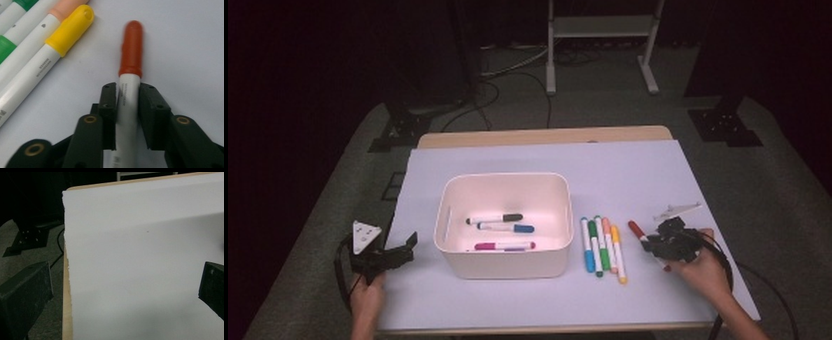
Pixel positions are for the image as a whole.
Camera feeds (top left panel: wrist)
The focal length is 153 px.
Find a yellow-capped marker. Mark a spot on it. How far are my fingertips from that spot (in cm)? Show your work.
Where the fingertips would meet: at (124, 93), depth ≈ 11.2 cm
Yellow-capped marker: at (33, 66), depth ≈ 11.0 cm
Forward = object depth - fingertip depth = 11.0 - 11.2 = -0.2 cm
Right of the fingertips ≈ -6.6 cm
Down from the fingertips ≈ -2.0 cm
Straight-line distance = √(forward² + right² + down²) = √((-0.2)² + (-6.6)² + (-2.0)²) = 6.9 cm
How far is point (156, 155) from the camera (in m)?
0.10
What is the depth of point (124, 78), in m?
0.09
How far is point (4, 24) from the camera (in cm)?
12.1
